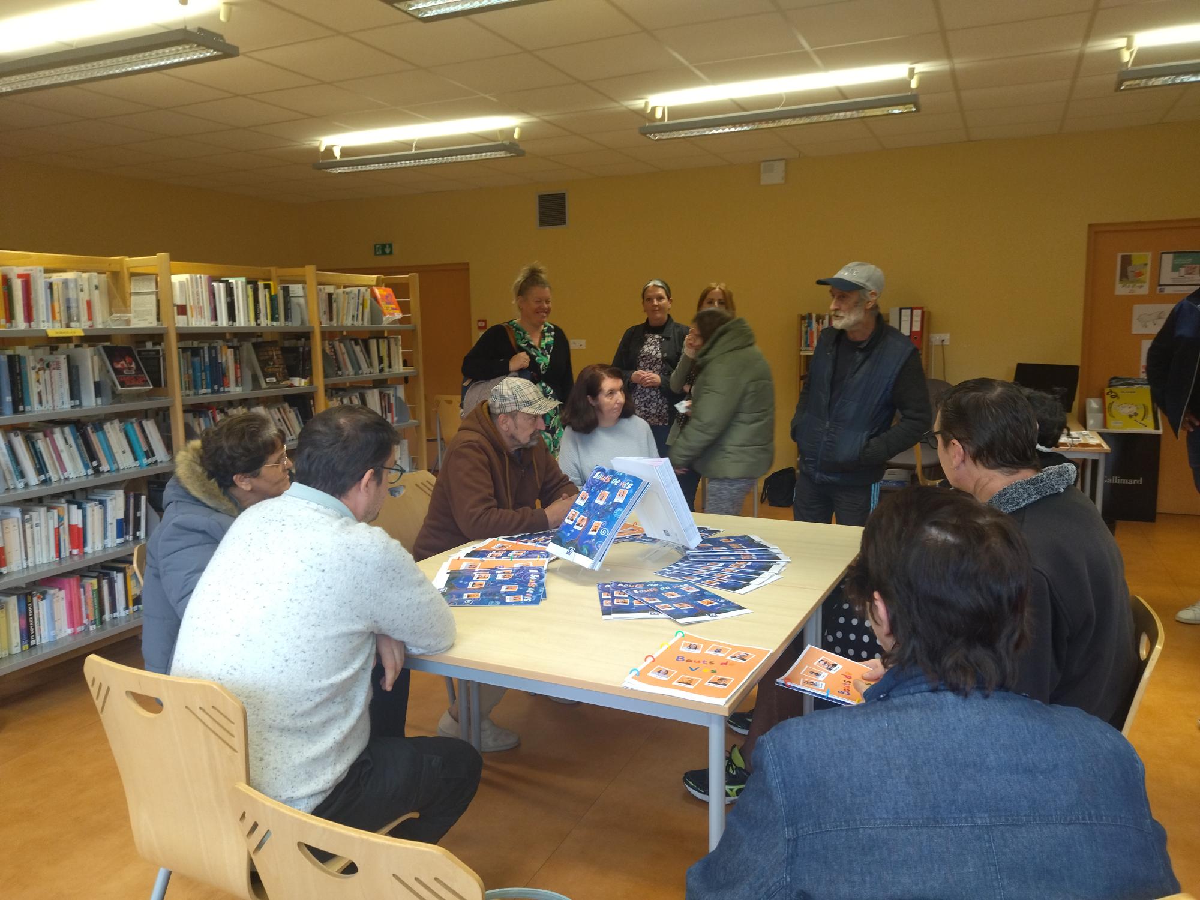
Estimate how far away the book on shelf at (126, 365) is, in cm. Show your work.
Edges: (99, 346), (151, 388)
Real span ≈ 30.2 cm
Span in the image = √((151 - 99)² + (388 - 346)²) = 67 px
Focal length ≈ 830 px
Distance = focal length × real span / span in the image = 830 × 30.2 / 67 = 374.1 cm
